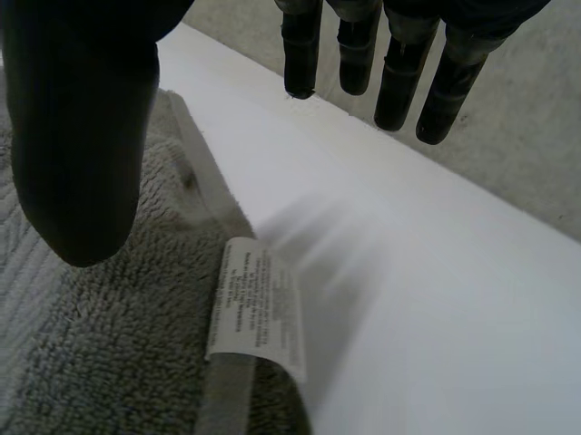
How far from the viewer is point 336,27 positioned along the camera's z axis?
0.56 m

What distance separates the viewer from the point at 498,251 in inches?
16.39

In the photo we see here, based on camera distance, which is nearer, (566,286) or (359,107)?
(566,286)

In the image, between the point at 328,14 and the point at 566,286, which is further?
the point at 328,14

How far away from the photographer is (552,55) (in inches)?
17.37

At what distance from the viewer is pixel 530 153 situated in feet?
1.60

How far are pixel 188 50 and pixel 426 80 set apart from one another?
0.38 meters

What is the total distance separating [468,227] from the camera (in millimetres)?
438

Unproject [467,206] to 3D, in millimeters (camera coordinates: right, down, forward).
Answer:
(242, -11, 477)

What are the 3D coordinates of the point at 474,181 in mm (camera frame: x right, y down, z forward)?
(283, -50, 538)

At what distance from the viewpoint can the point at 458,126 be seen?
52.1cm

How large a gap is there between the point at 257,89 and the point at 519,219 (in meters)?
0.42

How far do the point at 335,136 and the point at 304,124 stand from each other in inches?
1.80

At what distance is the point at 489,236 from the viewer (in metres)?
0.43

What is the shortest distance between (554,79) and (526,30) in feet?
0.23

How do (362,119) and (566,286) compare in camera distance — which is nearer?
(566,286)

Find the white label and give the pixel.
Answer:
(259, 304)

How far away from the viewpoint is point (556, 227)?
504 millimetres
